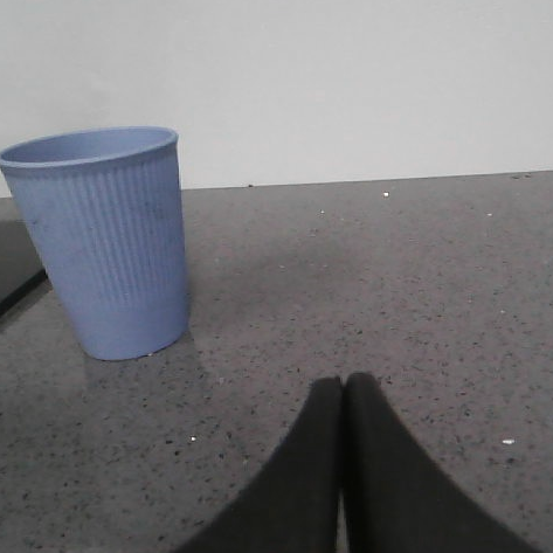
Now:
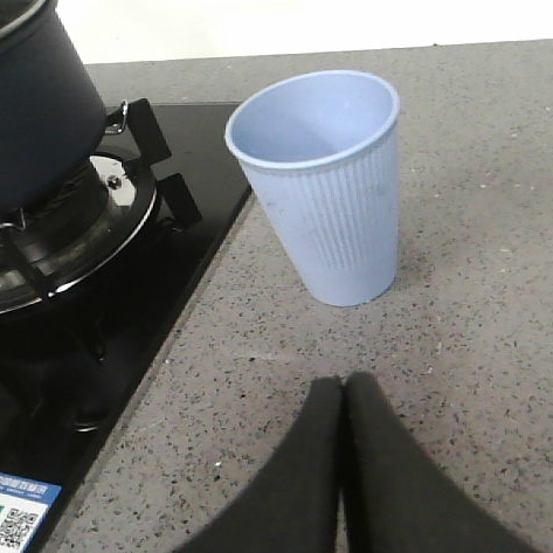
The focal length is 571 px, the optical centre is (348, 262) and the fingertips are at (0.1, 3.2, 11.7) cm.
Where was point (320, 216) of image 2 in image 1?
[89, 231]
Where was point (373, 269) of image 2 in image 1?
[154, 310]
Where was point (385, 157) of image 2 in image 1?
[160, 175]
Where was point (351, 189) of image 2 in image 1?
[122, 201]
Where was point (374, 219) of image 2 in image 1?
[152, 244]
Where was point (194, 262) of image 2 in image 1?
out of view
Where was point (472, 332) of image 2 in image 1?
[257, 366]
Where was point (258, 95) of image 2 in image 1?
[36, 138]
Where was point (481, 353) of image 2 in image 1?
[263, 381]
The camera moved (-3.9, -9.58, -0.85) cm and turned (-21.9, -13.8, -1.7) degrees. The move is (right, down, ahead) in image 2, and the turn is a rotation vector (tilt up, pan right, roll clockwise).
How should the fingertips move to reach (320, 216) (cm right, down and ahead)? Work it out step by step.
Same point in image 1: (89, 231)
Lens distortion: small
Without the rotation = (89, 231) rotated by (21.9, 13.8, 1.7) degrees = (230, 1)
Parallax in y = 1 − 216 = -215 px
Pixels from centre = 1 − 262 = -261 px
Depth = (focal length × move down − pixels from centre × move ahead) / parallax = (571 × (-9.58) − (-261) × (-0.85)) / (-215) = (-5470.18 − 221.85) / (-215) = -5692.03 / (-215) = 26.5 cm
Right of the camera = (x − centre x) × depth / focal length = (320 − 348) × 26.5 / 571 = -1.3 cm
Down from the camera = (y − centre y) × depth / focal length = (216 − 262) × 26.5 / 571 = -2.1 cm
Offset = (right, down, depth) − fingertips = (-1.3, -2.1, 26.5) − (0.1, 3.2, 11.7) = (-1.4, -5.3, 14.8) cm
Between the fingers? no
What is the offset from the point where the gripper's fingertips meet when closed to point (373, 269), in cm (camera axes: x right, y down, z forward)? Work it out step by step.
Same point in image 1: (154, 310)
Lens distortion: small
Without the rotation = (154, 310) rotated by (21.9, 13.8, 1.7) degrees = (297, 85)
Parallax in y = 85 − 269 = -184 px
Pixels from centre = 85 − 262 = -177 px
Depth = (focal length × move down − pixels from centre × move ahead) / parallax = (571 × (-9.58) − (-177) × (-0.85)) / (-184) = (-5470.18 − 150.45) / (-184) = -5620.63 / (-184) = 30.5 cm
Right of the camera = (x − centre x) × depth / focal length = (373 − 348) × 30.5 / 571 = 1.3 cm
Down from the camera = (y − centre y) × depth / focal length = (269 − 262) × 30.5 / 571 = 0.4 cm
Offset = (right, down, depth) − fingertips = (1.3, 0.4, 30.5) − (0.1, 3.2, 11.7) = (1.2, -2.8, 18.8) cm
Between the fingers? no
